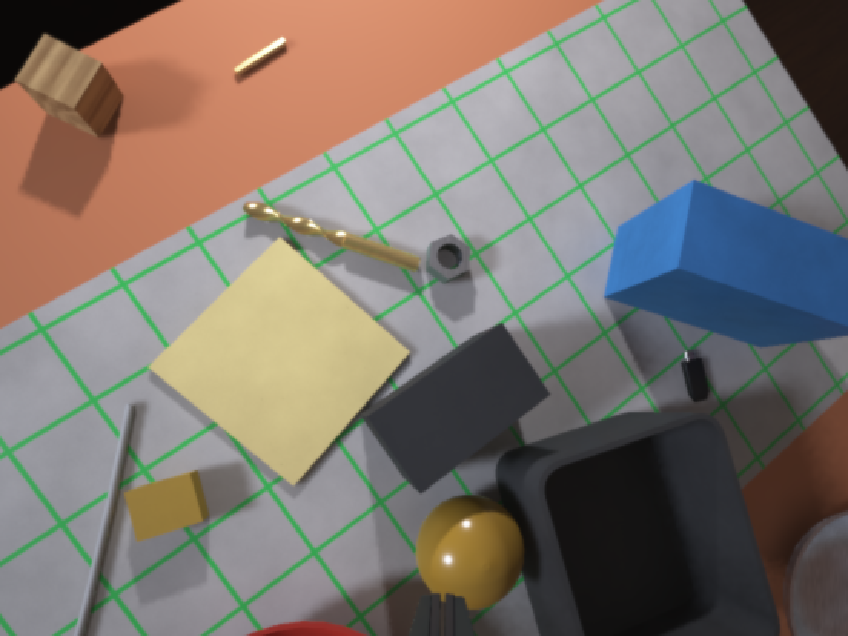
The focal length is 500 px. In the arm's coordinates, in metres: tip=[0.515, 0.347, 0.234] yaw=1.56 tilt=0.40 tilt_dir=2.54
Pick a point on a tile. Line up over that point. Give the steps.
Tile: at (281, 360)
Spot straight below the gripper: (371, 481)
Error right in the picture ≈ -0.056 m
Error up in the picture ≈ 0.071 m
Picture right, in the arm's axes = (cos(yaw), sin(yaw)) = (cos(1.56), sin(1.56)) = (0.011, 1.000)
Picture up, in the arm's axes = (-sin(yaw), cos(yaw)) = (-1.000, 0.011)
Move = error right × picture right + error up × picture up = -0.056 × (0.011, 1.000) + 0.071 × (-1.000, 0.011) = (-0.072, -0.055) m
New position = tip + move = (0.515, 0.347) + (-0.072, -0.055) = (0.443, 0.292) m
Distance to move = √((-0.072)² + (-0.055)²) = 0.091 m
Already lined up (within 0.02 m)? 0.091 ≥ 0.02, so no
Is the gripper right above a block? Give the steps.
Block: at (455, 406)
Spot straight below the gripper: (371, 481)
Error right in the picture ≈ 0.036 m
Error up in the picture ≈ 0.047 m
Picture right, in the arm's axes = (cos(yaw), sin(yaw)) = (cos(1.56), sin(1.56)) = (0.011, 1.000)
Picture up, in the arm's axes = (-sin(yaw), cos(yaw)) = (-1.000, 0.011)
Move = error right × picture right + error up × picture up = 0.036 × (0.011, 1.000) + 0.047 × (-1.000, 0.011) = (-0.047, 0.037) m
New position = tip + move = (0.515, 0.347) + (-0.047, 0.037) = (0.468, 0.384) m
Distance to move = √((-0.047)² + 0.037²) = 0.060 m
Lined up (within 0.02 m)? 0.060 ≥ 0.02, so no
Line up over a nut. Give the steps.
Nut: at (455, 249)
Spot straight below the gripper: (371, 481)
Error right in the picture ≈ 0.047 m
Error up in the picture ≈ 0.148 m
Picture right, in the arm's axes = (cos(yaw), sin(yaw)) = (cos(1.56), sin(1.56)) = (0.011, 1.000)
Picture up, in the arm's axes = (-sin(yaw), cos(yaw)) = (-1.000, 0.011)
Move = error right × picture right + error up × picture up = 0.047 × (0.011, 1.000) + 0.148 × (-1.000, 0.011) = (-0.147, 0.049) m
New position = tip + move = (0.515, 0.347) + (-0.147, 0.049) = (0.368, 0.396) m
Distance to move = √((-0.147)² + 0.049²) = 0.155 m
Already lined up (within 0.02 m)? 0.155 ≥ 0.02, so no
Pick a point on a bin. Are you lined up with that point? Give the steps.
Bin: at (639, 558)
Spot straight below the gripper: (371, 481)
Error right in the picture ≈ 0.181 m
Error up in the picture ≈ -0.051 m
Picture right, in the arm's axes = (cos(yaw), sin(yaw)) = (cos(1.56), sin(1.56)) = (0.011, 1.000)
Picture up, in the arm's axes = (-sin(yaw), cos(yaw)) = (-1.000, 0.011)
Move = error right × picture right + error up × picture up = 0.181 × (0.011, 1.000) + (-0.051) × (-1.000, 0.011) = (0.053, 0.180) m
New position = tip + move = (0.515, 0.347) + (0.053, 0.180) = (0.568, 0.527) m
Distance to move = √(0.053² + 0.180²) = 0.188 m
Lined up (within 0.02 m)? 0.188 ≥ 0.02, so no
